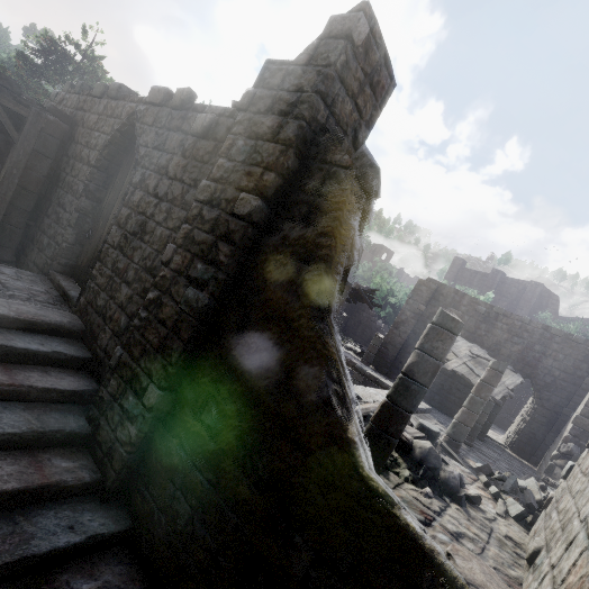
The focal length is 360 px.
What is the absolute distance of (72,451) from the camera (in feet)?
16.9

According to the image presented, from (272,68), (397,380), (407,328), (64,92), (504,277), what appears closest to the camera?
(272,68)

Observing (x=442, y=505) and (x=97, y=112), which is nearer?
(x=442, y=505)

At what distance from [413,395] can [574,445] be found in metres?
11.6

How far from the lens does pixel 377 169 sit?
4518mm

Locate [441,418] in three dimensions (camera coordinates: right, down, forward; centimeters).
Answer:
(719, 611, 1721)

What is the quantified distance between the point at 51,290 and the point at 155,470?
5580mm

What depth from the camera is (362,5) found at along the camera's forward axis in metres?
4.61

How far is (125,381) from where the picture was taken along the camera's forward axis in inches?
206

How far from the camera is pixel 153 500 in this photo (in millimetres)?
4696

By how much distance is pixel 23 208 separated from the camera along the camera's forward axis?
9611 millimetres

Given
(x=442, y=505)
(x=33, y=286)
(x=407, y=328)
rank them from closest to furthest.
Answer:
1. (x=442, y=505)
2. (x=33, y=286)
3. (x=407, y=328)

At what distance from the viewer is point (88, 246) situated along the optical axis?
8.74 meters

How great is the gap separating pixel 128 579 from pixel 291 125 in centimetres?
607

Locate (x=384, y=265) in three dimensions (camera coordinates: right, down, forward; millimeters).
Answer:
(17019, -5157, 67839)

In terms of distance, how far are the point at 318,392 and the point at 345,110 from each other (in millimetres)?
3787

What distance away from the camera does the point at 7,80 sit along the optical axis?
28.9 ft

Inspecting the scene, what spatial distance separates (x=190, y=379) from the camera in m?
4.86

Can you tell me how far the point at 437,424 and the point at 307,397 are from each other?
1381cm

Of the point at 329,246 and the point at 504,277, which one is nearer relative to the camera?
the point at 329,246

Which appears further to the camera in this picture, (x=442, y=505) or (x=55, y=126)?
(x=55, y=126)

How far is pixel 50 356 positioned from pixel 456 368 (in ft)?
47.9

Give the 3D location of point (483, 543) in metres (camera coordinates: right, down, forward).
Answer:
(3.40, 4.47, 6.17)
